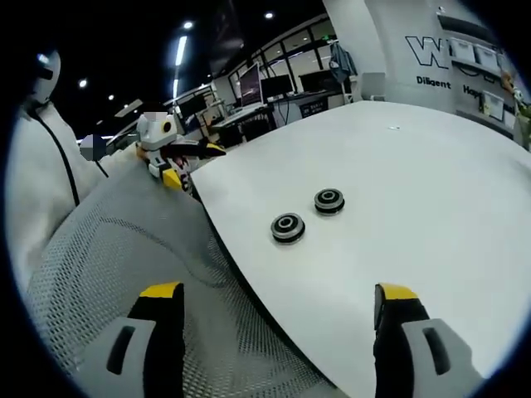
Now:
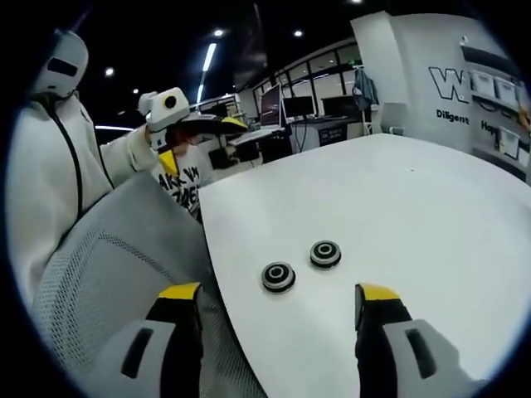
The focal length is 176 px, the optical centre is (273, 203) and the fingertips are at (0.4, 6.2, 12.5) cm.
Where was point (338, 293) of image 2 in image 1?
[347, 238]
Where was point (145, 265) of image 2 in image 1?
[151, 242]
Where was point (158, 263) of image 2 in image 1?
[162, 239]
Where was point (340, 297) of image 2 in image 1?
[349, 243]
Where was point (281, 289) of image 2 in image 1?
[291, 239]
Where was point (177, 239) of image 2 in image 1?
[178, 216]
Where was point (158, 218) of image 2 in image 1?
[158, 199]
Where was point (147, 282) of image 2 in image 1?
[154, 257]
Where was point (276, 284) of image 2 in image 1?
[286, 234]
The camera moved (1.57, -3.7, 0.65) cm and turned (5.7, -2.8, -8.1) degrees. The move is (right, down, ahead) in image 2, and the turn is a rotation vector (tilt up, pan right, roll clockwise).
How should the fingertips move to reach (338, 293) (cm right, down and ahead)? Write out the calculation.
Match in image 1: (347, 238)
Lens distortion: too large to triangulate
Depth ≈ 18.3 cm
Right of the camera ≈ 7.9 cm
Down from the camera ≈ 10.8 cm
From the fingertips = (right, down, depth) − fingertips = (7.9, 10.8, 18.3) − (0.4, 6.2, 12.5) = (7.5, 4.6, 5.8) cm
Between the fingers? no
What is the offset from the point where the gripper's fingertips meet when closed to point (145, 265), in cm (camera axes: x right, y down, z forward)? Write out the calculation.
Match in image 1: (151, 242)
Lens distortion: too large to triangulate
Depth ≈ 16.4 cm
Right of the camera ≈ -15.7 cm
Down from the camera ≈ 7.6 cm
From the fingertips = (right, down, depth) − fingertips = (-15.7, 7.6, 16.4) − (0.4, 6.2, 12.5) = (-16.1, 1.4, 3.9) cm
Between the fingers? no
